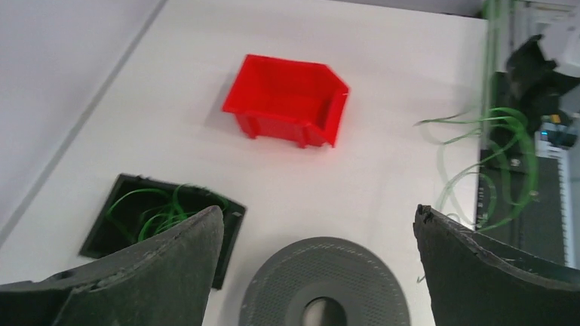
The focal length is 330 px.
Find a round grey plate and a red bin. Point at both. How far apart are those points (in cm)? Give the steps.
Round grey plate: pixel (323, 267), depth ~ 40.1 cm
Red bin: pixel (285, 100), depth ~ 59.7 cm
Difference in the image plane ~ 26.0 cm
Depth difference = 59.7 - 40.1 = 19.6 cm
Straight-line distance = sqrt(difference in the image plane**2 + depth difference**2) = sqrt(26.0**2 + 19.6**2) = 32.6 cm
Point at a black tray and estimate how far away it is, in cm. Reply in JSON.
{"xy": [107, 241], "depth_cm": 43.7}
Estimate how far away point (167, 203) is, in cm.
48.2
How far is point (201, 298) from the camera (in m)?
0.12
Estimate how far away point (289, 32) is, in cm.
67.8
